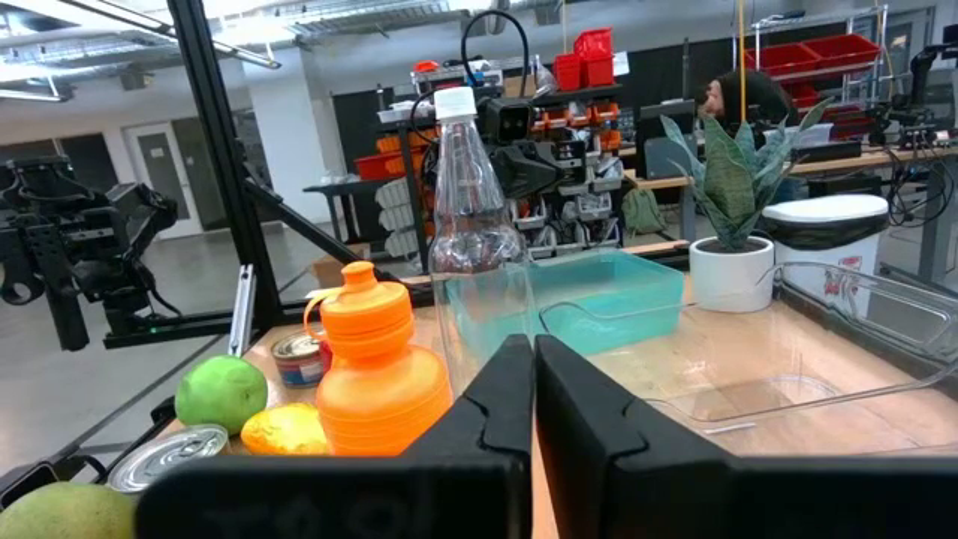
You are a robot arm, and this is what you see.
Which gripper-frame move puts the fingers right at the white cap near (454, 99)? Answer: left 1.2 inches, up 1.9 inches, forward 11.5 inches
What direction, left or right, puts the gripper in line with the can near (198, 442)? Answer: left
In the camera's picture, would you move the gripper up or down to point at the can near (198, 442)? Answer: down
How far to go forward till I'm level with the can near (198, 442)? Answer: 9.5 inches
